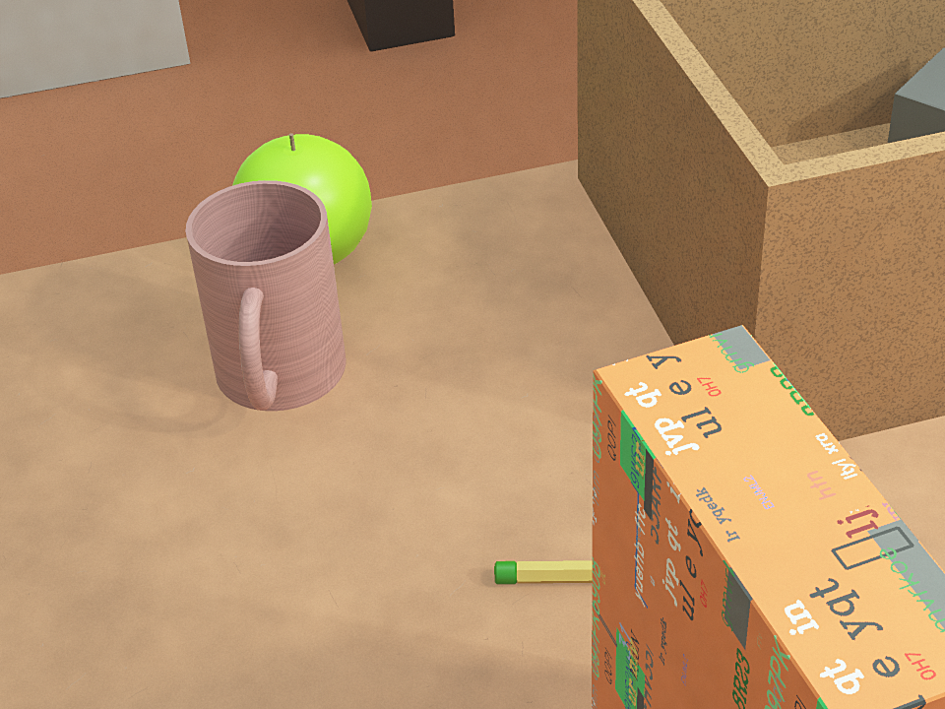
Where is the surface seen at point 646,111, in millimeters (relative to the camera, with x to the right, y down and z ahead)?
(90, -126, 835)

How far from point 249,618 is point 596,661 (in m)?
0.18

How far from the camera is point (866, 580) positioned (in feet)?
1.56

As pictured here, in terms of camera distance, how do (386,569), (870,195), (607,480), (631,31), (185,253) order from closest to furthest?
(607,480) < (870,195) < (386,569) < (631,31) < (185,253)

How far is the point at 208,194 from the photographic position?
2.51m

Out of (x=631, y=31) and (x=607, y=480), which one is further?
(x=631, y=31)

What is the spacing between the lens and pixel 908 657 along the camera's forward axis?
1.493ft

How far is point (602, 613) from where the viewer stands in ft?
2.05

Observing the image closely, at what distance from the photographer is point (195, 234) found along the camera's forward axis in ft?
2.69

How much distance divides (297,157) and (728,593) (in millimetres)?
479

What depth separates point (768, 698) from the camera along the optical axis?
48.2 centimetres

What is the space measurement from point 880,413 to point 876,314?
69 mm

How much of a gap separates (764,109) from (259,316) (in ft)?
1.21

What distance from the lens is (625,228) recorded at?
3.011ft

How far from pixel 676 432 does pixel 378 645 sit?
0.26 meters

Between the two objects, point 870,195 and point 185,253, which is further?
point 185,253

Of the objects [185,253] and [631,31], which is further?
[185,253]

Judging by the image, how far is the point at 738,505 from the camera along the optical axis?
501 millimetres

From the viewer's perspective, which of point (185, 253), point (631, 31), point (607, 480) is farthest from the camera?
point (185, 253)

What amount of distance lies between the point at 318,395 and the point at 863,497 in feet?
1.34

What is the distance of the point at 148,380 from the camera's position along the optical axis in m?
0.87

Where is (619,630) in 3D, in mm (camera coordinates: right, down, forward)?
(56, 104, 609)

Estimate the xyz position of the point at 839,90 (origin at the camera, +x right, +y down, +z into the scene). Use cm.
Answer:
(22.5, -16.3, 99.1)
